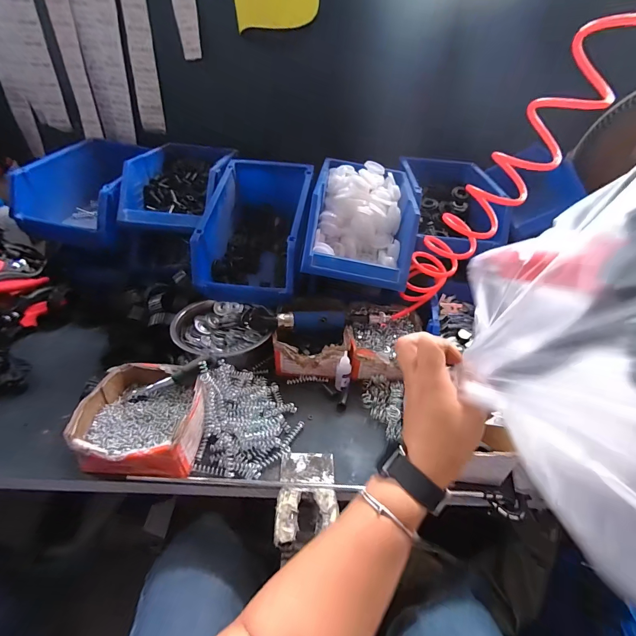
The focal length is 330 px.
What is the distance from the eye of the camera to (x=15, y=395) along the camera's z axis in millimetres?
543

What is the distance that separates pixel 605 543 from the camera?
7.28 inches

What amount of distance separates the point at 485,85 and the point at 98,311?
108.6 cm

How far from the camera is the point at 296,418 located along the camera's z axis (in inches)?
21.33

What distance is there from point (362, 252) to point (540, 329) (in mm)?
466

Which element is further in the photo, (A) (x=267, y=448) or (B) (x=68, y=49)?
(B) (x=68, y=49)

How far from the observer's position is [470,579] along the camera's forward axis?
20.50 inches

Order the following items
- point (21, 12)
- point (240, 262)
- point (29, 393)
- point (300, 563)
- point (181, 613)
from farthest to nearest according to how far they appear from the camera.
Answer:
point (21, 12) > point (240, 262) > point (29, 393) > point (181, 613) > point (300, 563)

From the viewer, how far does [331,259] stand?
0.611m

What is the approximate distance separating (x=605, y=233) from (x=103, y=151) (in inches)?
45.03

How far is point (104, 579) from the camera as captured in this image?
2.439ft

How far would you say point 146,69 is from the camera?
892mm

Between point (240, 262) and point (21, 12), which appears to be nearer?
point (240, 262)

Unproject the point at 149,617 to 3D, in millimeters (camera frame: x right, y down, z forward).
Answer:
(-220, 390, 434)

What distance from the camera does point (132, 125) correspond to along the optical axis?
3.170ft

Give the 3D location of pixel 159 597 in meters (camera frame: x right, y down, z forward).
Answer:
(-0.213, 0.373, 0.446)

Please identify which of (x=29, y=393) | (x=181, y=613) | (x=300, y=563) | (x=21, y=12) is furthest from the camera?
(x=21, y=12)

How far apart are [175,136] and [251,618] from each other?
110.9 cm

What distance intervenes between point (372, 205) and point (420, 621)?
679mm

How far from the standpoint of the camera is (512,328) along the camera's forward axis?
0.282 metres

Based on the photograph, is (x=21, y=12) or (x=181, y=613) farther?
(x=21, y=12)

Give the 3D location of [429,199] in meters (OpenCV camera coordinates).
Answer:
(0.287, -0.304, 0.857)

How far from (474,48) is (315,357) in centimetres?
87.3
